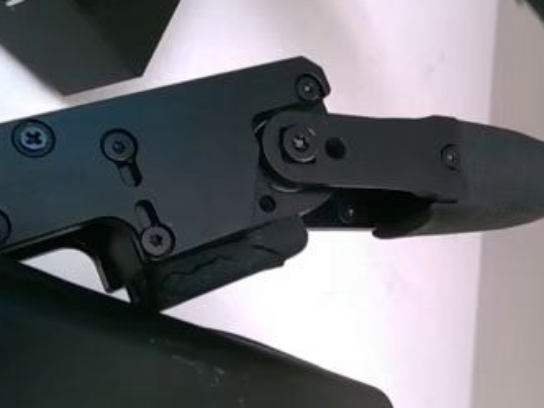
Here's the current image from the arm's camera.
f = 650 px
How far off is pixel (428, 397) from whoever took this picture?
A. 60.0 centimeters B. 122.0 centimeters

A

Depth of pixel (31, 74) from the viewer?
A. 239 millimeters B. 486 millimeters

A

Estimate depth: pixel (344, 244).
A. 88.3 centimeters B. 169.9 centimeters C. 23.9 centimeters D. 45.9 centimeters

D

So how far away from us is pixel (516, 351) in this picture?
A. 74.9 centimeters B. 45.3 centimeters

A

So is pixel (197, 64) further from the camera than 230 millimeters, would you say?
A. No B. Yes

B

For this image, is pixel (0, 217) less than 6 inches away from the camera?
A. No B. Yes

B

